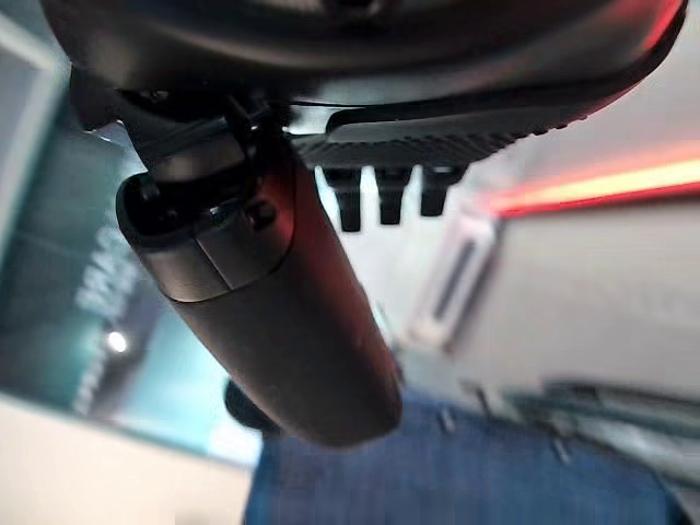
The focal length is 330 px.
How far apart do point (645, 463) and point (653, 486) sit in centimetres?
2.0

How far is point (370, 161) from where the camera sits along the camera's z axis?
76 millimetres

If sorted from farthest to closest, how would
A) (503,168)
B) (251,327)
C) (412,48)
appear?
(503,168)
(251,327)
(412,48)

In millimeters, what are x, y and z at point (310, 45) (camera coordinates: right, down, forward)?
(-5, -30, 44)

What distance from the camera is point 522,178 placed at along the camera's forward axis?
115.1 cm

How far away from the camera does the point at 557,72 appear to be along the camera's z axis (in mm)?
51

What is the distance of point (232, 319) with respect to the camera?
0.066 m

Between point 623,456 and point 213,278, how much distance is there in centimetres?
38.0

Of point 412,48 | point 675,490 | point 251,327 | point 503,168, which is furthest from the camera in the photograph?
point 503,168

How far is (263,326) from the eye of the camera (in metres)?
0.068

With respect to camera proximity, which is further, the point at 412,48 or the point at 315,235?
the point at 315,235

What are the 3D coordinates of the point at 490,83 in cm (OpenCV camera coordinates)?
(2.1, -2.9, 5.1)

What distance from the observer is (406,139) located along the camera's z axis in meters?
0.066

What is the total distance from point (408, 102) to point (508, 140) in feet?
0.081

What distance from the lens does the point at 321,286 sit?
0.069 metres

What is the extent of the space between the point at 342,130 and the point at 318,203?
0.016m

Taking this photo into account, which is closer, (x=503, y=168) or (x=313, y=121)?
(x=313, y=121)

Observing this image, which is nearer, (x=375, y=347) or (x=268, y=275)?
(x=268, y=275)

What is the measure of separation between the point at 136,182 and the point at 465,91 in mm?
59

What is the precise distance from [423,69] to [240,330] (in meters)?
0.056

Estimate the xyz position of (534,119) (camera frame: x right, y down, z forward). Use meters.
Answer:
(0.031, -0.026, 0.058)

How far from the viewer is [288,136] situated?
0.065 metres

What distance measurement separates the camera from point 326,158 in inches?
2.89
